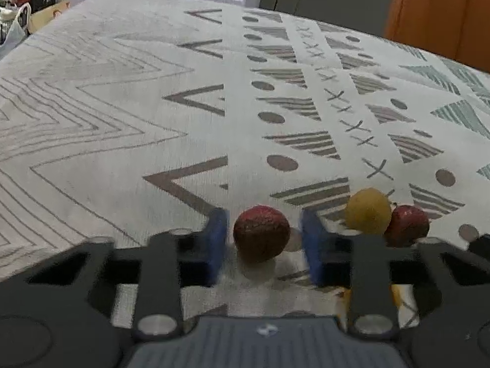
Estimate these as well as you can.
### When the yellow fruit at (x=367, y=211) is spotted before the dark red fruit at (x=260, y=233) during a straight side-to-side glance across the photo, toward which side, right or left, is the glance moving?
left

### If I pad the canvas so the yellow fruit at (x=367, y=211) ends up centred, which side needs the extra padding, left or right?
right

